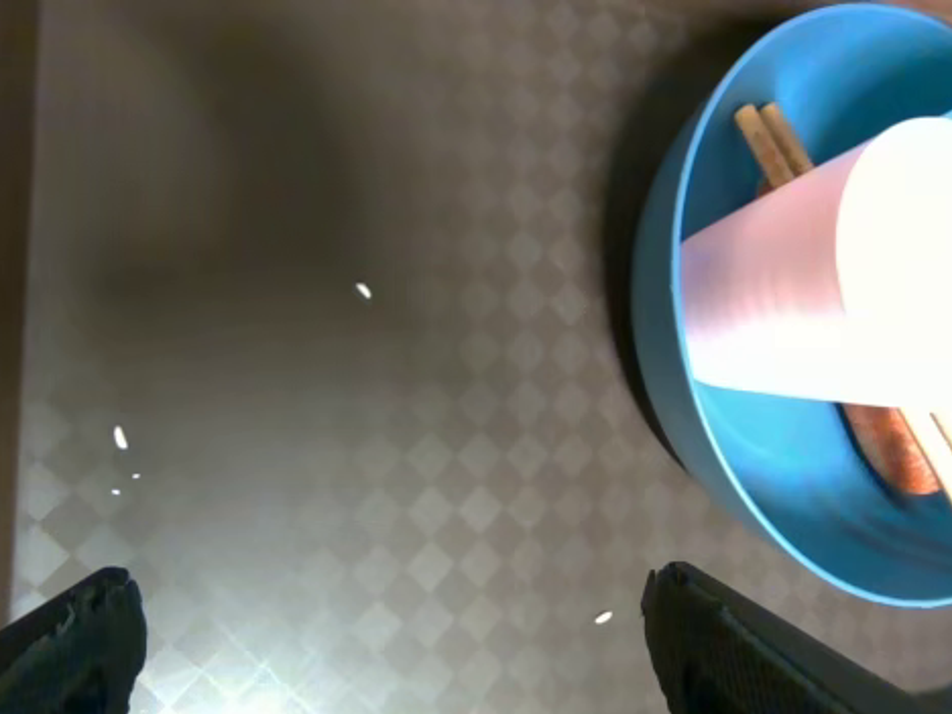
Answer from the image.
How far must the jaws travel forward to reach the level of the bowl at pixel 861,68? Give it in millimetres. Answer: Roughly 196mm.
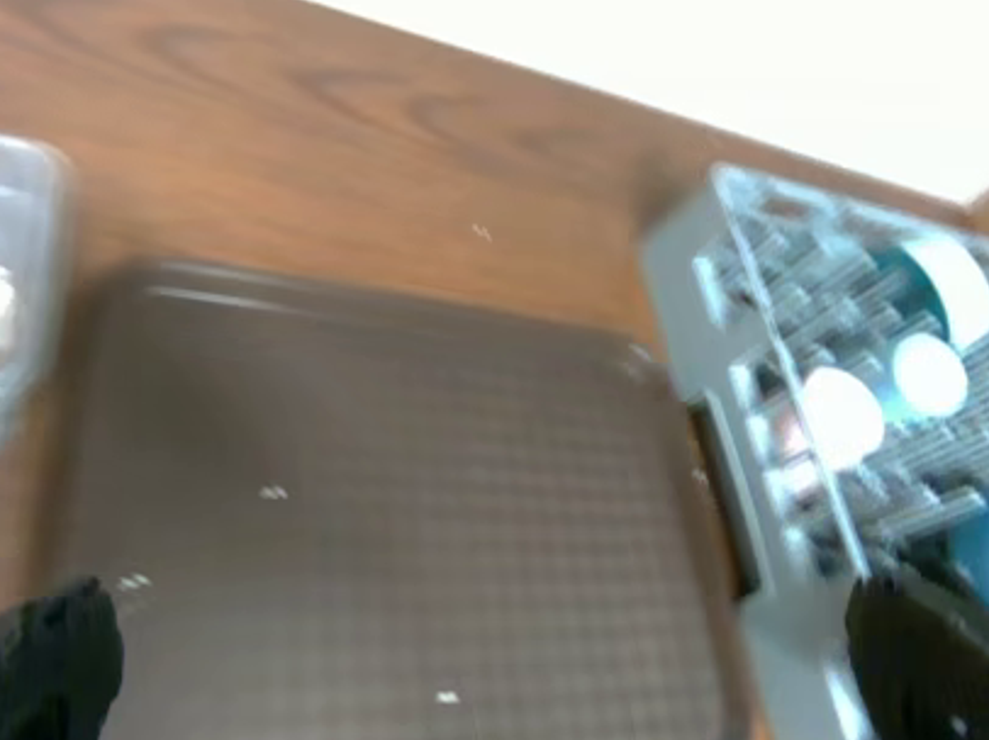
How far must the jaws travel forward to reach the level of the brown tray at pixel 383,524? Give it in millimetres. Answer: Roughly 287mm.
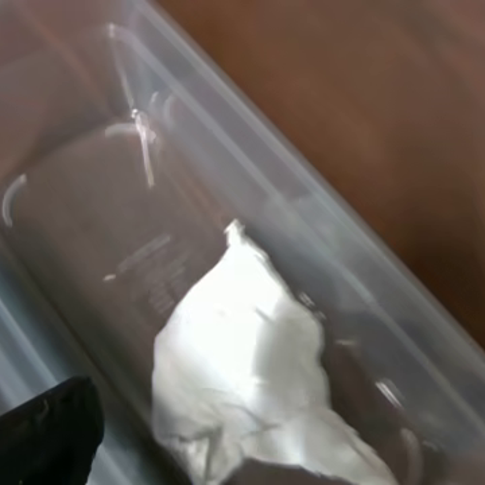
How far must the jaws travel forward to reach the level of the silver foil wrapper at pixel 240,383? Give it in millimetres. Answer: Roughly 95mm.
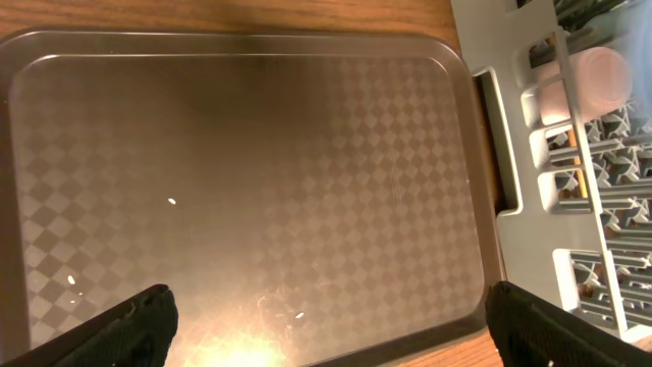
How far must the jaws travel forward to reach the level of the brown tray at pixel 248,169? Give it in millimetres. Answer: Roughly 183mm.
